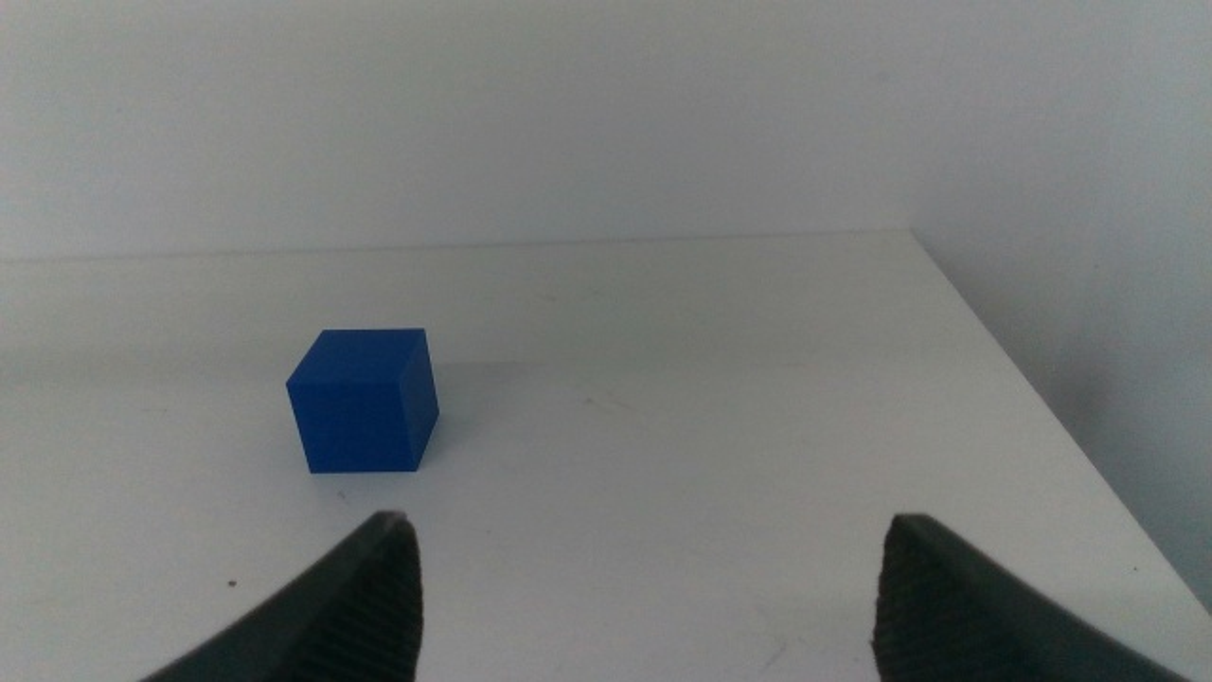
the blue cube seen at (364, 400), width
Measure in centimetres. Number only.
7.1
